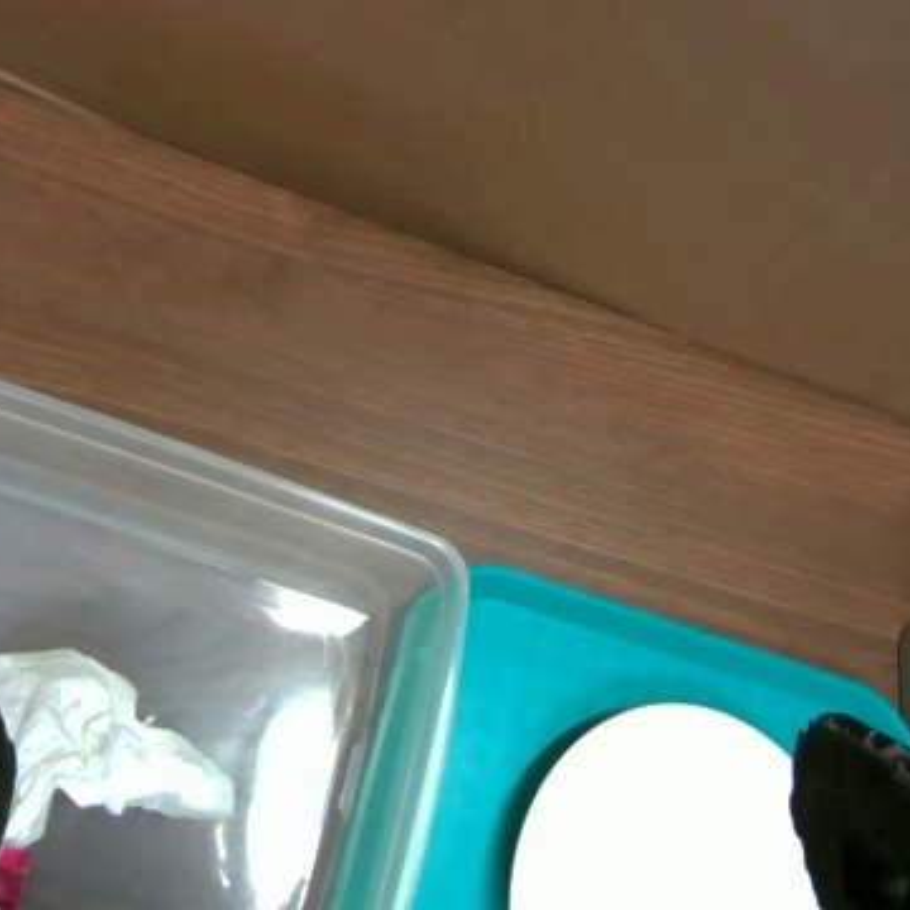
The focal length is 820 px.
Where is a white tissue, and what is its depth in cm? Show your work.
Position in the image: (92, 754)
Opposite edges: (84, 656), (106, 808)
Size in pixels = √((106 - 84)² + (808 - 656)²) = 154 px
Actual size ≈ 5.9 cm
Distance = focal length · actual size / size in pixels = 820 · 5.9 / 154 = 31.4 cm
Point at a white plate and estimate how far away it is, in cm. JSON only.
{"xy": [661, 812], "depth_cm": 41.2}
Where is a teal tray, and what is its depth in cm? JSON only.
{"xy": [575, 658], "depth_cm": 43.0}
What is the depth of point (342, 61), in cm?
40.8
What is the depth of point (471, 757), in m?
0.396
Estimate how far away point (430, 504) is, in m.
0.446
